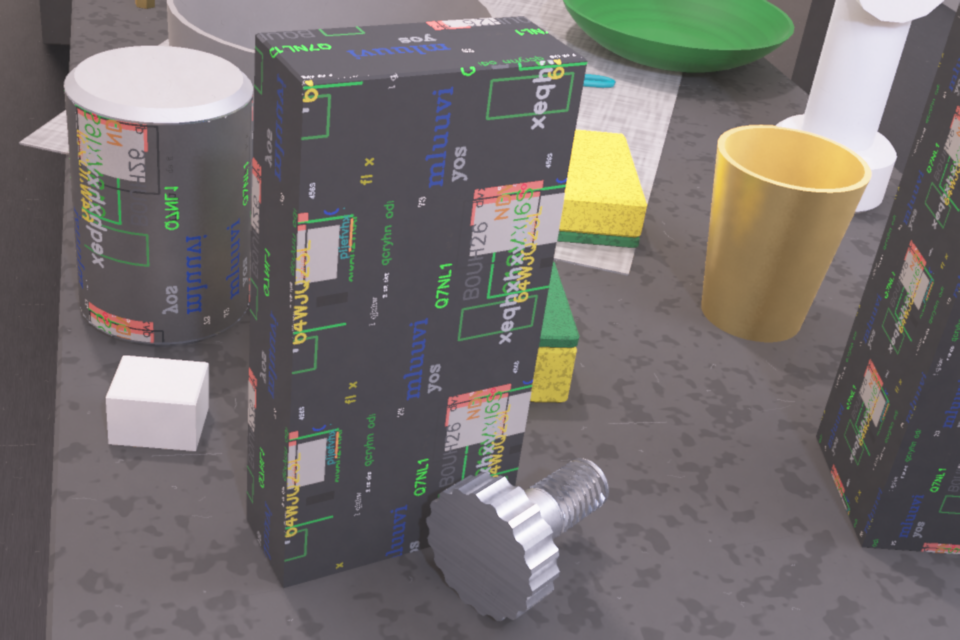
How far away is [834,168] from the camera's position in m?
0.582

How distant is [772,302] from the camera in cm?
57.0

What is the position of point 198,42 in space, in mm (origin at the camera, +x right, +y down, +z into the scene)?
(-133, -132, 580)

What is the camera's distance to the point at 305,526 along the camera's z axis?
1.324 feet

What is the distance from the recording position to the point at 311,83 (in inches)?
12.56

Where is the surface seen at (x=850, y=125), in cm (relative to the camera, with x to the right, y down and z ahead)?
(21.1, -11.1, 69.8)

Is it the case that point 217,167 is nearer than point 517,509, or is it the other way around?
point 517,509

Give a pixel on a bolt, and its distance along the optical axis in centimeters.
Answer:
(509, 535), 39.0 centimeters

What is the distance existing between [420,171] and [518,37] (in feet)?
0.174

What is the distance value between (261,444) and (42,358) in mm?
1544

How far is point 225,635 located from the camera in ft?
1.296

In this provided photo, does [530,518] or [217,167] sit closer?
[530,518]

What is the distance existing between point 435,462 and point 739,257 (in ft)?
0.699

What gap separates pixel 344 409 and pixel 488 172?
88 mm

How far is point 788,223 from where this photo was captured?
543mm

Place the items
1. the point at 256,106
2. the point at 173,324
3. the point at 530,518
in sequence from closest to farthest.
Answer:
1. the point at 256,106
2. the point at 530,518
3. the point at 173,324

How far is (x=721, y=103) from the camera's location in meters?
0.845

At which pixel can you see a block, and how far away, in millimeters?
(157, 403), 457 millimeters

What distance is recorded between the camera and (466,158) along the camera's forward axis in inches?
14.00
